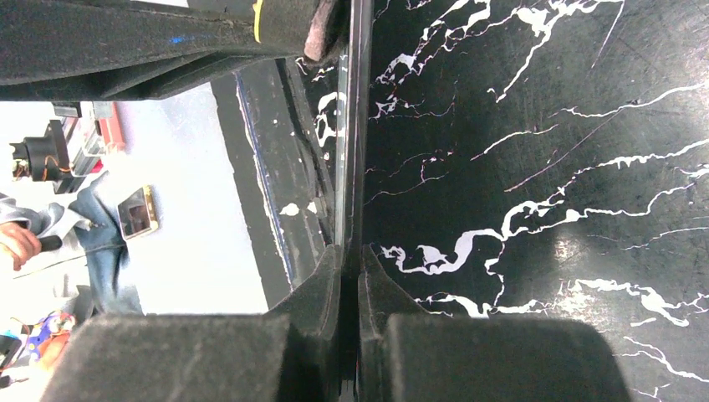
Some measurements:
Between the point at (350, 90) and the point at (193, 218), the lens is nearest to the point at (350, 90).
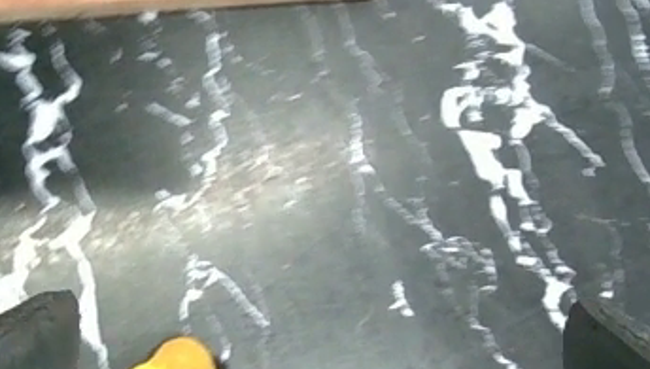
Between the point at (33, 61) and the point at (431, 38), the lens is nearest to the point at (33, 61).
